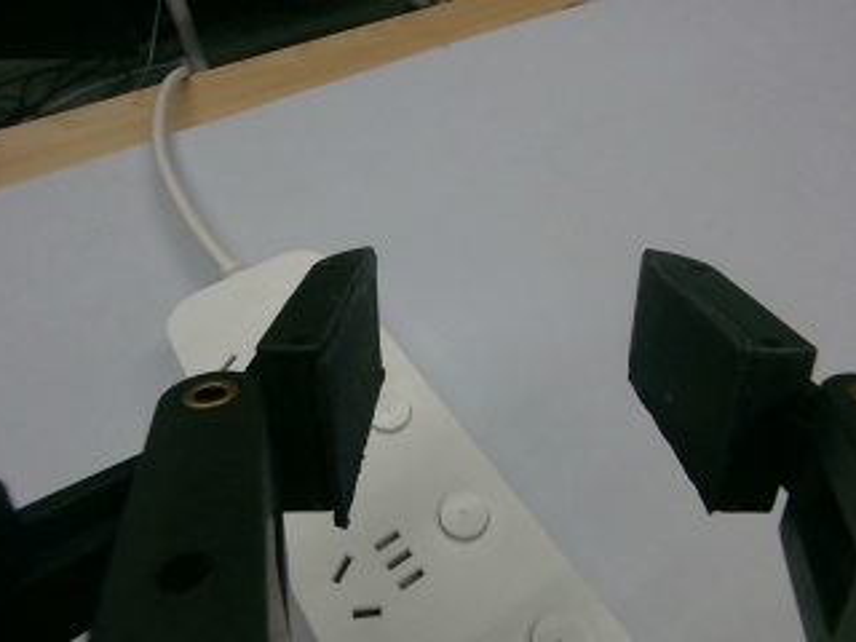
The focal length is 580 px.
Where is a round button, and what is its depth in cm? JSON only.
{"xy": [464, 514], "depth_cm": 16.9}
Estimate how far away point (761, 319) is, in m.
0.085
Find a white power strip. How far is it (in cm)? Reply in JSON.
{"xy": [442, 568], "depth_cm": 16.2}
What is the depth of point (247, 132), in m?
0.352
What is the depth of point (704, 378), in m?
0.087
